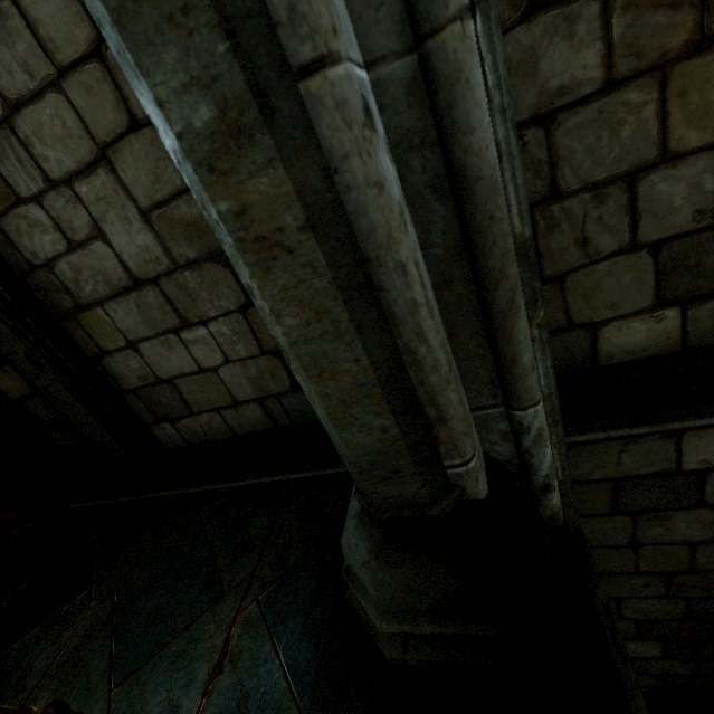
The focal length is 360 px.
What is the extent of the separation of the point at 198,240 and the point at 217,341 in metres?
0.73

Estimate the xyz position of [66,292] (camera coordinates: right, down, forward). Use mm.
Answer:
(-2150, -481, 2639)

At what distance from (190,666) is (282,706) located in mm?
612

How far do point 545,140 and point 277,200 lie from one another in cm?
173

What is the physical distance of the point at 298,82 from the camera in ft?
1.43

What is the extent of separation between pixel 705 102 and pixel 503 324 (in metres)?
1.75

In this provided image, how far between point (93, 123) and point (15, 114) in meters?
0.48

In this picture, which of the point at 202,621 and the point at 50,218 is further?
the point at 50,218

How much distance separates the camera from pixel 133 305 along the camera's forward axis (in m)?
2.58

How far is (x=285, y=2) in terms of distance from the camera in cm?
40

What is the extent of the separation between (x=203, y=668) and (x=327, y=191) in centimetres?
233

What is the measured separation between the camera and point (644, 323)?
202 centimetres

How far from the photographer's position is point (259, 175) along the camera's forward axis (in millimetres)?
460

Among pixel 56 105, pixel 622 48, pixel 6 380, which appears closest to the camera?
pixel 622 48

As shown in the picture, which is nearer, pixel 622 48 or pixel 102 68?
pixel 622 48

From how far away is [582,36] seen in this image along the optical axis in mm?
1457

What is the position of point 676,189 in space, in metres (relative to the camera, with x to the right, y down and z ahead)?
(1.49, -0.78, 1.67)

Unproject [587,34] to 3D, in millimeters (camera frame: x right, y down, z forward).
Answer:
(934, -1312, 1451)

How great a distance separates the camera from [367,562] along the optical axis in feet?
2.65

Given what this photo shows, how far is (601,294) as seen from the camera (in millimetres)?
1972

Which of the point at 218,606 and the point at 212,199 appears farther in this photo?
the point at 218,606

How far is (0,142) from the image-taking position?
83.2 inches

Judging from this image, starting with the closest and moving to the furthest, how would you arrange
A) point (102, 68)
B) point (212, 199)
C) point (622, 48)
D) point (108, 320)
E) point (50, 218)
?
point (212, 199), point (622, 48), point (102, 68), point (50, 218), point (108, 320)
